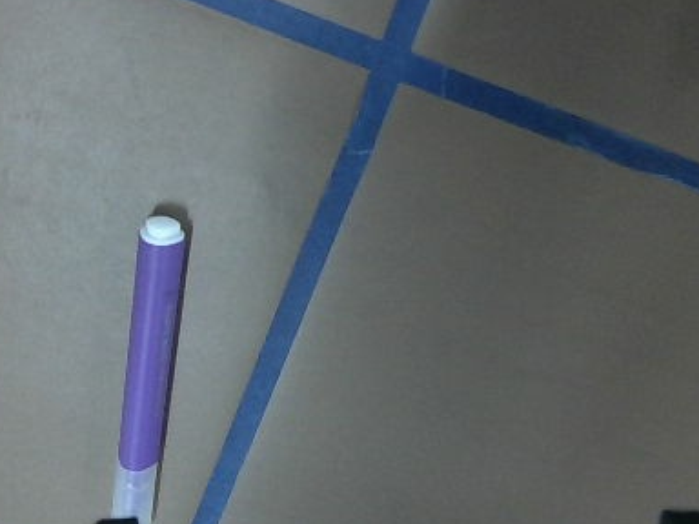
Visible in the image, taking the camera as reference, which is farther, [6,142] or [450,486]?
[450,486]

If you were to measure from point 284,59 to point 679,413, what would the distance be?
200 millimetres

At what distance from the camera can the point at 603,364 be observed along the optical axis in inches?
12.50

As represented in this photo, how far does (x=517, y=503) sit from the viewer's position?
1.125 feet

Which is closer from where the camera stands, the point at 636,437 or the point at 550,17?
the point at 550,17

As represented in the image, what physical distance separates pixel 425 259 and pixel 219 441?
10.9 cm

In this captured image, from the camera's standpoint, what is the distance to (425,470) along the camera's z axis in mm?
336

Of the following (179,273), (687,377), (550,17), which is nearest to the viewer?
(550,17)

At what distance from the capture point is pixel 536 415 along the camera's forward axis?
327 millimetres

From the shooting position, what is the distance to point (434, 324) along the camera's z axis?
1.018 feet

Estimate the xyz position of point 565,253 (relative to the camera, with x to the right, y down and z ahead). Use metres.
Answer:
(0.076, -0.003, 0.299)

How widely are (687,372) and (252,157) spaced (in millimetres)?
180

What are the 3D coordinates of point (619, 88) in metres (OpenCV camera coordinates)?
(0.088, -0.057, 0.276)

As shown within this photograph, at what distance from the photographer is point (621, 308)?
1.011 ft

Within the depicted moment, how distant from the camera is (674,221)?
0.968 feet

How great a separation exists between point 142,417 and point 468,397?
12.2cm

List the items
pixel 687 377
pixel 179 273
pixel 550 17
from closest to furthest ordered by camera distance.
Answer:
pixel 550 17 → pixel 179 273 → pixel 687 377

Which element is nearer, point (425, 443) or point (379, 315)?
point (379, 315)

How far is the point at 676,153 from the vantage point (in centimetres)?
28.5

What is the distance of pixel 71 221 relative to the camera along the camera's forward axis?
292 millimetres

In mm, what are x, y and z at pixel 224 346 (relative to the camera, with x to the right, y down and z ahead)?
(-46, 31, 313)
